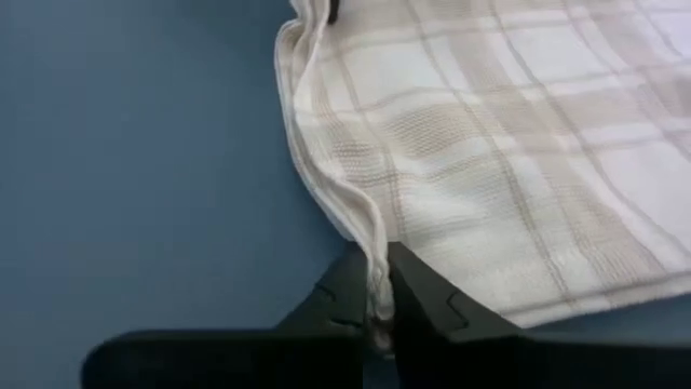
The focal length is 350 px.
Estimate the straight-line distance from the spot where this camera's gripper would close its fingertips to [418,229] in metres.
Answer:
0.018

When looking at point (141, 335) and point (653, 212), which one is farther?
point (653, 212)

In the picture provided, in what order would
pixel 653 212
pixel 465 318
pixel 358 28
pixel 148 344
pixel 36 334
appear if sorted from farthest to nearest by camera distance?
pixel 358 28 > pixel 653 212 > pixel 36 334 > pixel 465 318 > pixel 148 344

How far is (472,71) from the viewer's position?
156 mm

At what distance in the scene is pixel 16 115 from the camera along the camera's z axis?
13.4 centimetres

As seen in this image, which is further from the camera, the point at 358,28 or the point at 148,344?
the point at 358,28

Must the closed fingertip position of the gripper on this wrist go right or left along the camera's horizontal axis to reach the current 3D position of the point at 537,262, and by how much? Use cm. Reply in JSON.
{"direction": "right", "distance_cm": 5.4}

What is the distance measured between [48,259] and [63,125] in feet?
0.184

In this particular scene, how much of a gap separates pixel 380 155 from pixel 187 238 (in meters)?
0.072

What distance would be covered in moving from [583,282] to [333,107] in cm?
10.9

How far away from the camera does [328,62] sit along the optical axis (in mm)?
154

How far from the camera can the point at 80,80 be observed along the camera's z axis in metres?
0.145

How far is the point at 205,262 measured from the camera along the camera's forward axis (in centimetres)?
10.6

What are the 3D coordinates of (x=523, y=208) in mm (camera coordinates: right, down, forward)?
(63, 4, 125)

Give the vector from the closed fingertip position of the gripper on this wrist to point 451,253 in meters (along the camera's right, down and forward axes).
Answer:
(0.025, 0.000, 0.008)

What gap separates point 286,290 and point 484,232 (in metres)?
0.069

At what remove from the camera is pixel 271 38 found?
6.29 inches

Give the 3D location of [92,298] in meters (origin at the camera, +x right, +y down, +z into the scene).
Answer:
(-0.073, 0.029, 0.100)

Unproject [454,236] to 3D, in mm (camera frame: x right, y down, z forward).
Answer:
(37, 13, 120)

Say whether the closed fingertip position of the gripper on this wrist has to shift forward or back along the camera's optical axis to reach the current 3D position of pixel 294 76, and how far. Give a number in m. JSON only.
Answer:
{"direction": "forward", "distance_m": 0.033}

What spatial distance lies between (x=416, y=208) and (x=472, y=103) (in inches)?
2.28

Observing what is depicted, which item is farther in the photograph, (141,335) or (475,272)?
(475,272)

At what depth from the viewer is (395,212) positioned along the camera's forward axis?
0.392 ft

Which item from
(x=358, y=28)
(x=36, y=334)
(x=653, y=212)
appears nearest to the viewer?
(x=36, y=334)

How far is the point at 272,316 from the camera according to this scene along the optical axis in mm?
98

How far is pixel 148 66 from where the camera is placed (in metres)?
0.149

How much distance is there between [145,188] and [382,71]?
0.105 m
